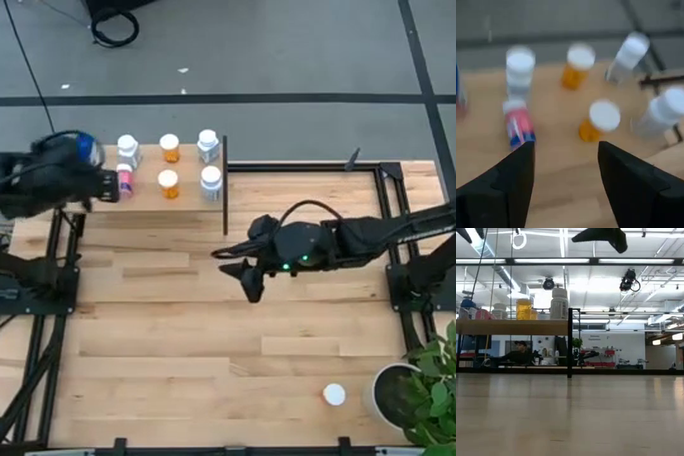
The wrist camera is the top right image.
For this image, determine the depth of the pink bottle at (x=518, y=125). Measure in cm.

28.7 centimetres

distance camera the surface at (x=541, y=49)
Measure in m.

1.714 metres

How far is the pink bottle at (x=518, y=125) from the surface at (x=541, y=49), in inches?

60.7 inches

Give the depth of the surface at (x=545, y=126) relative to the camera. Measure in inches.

13.2 inches

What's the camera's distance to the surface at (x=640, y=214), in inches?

2.7 inches

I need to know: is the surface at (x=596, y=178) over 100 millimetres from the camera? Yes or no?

yes

